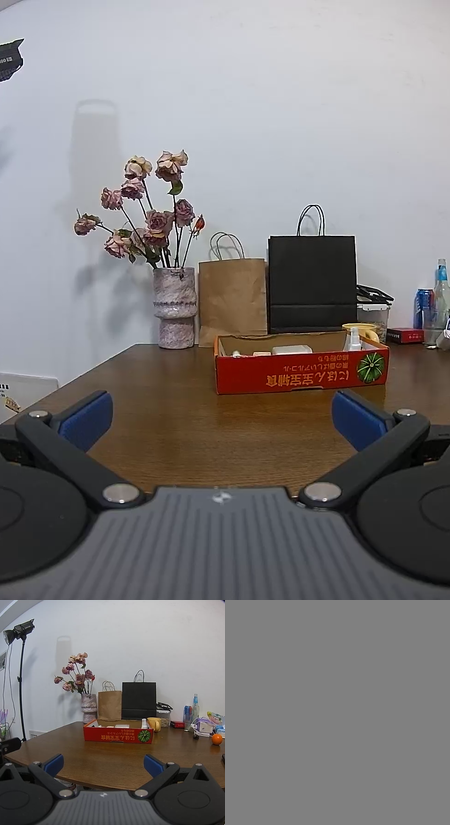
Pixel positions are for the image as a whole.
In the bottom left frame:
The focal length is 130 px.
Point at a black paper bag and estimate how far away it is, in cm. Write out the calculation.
Pixel: (138, 700)
Edge pixels: (121, 700), (156, 700)
Apparent size = 156 - 121 = 35 px
Real size ~ 25.6 cm
Depth = focal length * real size / apparent size = 130 * 25.6 / 35 = 95.1 cm
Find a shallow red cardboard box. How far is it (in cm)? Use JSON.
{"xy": [117, 736], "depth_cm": 59.3}
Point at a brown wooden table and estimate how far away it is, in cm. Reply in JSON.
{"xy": [121, 755], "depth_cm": 46.5}
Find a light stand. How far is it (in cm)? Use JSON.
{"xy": [20, 686], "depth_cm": 96.2}
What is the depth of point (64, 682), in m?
1.192
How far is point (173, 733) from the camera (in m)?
0.717
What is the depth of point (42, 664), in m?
1.236
